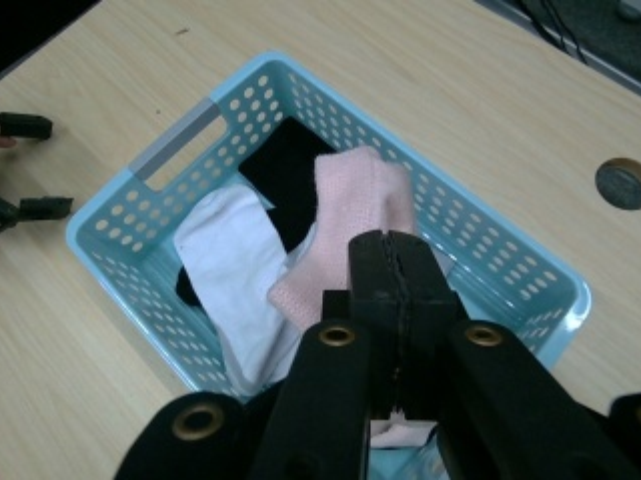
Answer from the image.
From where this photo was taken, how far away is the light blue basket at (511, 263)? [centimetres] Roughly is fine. 29 centimetres
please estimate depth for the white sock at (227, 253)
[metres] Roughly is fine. 0.36 metres
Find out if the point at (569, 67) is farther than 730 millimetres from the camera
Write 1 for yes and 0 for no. 0
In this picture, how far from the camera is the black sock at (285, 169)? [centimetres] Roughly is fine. 39 centimetres
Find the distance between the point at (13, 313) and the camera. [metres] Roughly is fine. 0.39 metres
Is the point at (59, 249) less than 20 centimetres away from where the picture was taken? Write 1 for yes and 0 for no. 0
